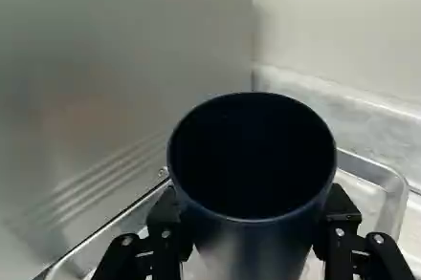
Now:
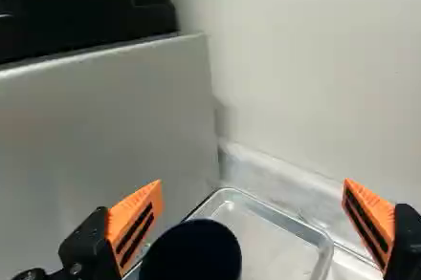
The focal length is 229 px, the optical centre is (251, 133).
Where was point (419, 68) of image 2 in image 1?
out of view
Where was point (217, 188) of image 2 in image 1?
hidden
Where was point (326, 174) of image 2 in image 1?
[397, 94]
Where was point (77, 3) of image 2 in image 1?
out of view
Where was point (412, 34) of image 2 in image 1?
out of view
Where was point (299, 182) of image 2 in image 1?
[358, 105]
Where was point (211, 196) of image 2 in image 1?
hidden
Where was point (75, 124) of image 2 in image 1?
out of view
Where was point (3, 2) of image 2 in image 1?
out of view
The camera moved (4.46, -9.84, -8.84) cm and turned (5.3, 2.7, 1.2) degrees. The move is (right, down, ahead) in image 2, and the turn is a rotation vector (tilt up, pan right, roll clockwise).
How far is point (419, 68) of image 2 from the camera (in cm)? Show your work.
In image 1: out of view, so can't triangulate
Depth ~ 26.3 cm
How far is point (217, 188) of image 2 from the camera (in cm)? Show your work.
In image 1: hidden, so can't triangulate
Depth ~ 46.5 cm
